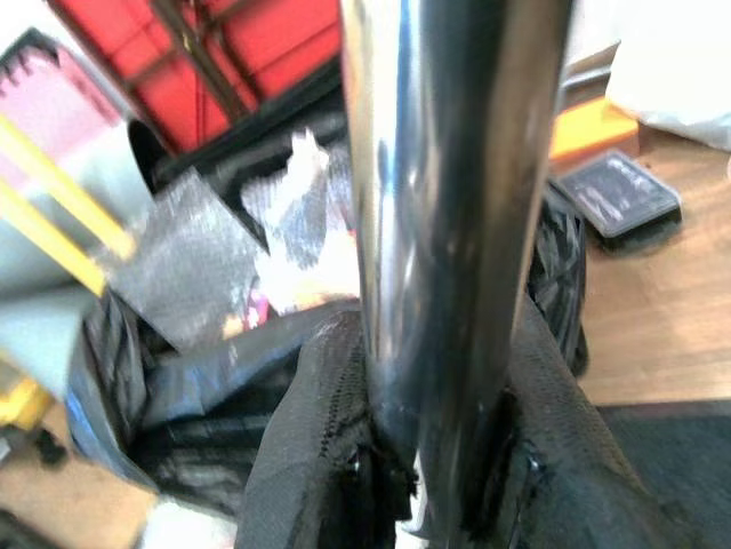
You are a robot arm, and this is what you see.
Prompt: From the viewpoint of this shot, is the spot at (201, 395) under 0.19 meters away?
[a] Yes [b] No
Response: b

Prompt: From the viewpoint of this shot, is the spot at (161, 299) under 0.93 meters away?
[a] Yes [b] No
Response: a

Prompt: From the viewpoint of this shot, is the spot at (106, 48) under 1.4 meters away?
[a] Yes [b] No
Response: a

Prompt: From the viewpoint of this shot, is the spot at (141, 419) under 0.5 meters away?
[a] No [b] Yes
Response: b

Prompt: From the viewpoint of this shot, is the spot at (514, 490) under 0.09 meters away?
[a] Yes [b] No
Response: a

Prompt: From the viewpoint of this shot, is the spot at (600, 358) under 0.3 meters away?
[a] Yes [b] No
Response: b

